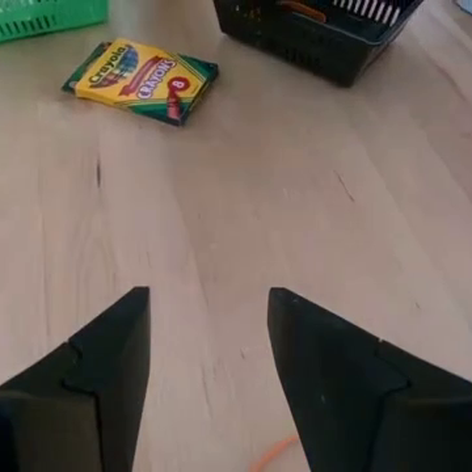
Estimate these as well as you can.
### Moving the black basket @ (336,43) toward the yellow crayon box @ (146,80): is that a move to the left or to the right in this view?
left

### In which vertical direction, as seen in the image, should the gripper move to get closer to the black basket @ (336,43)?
up

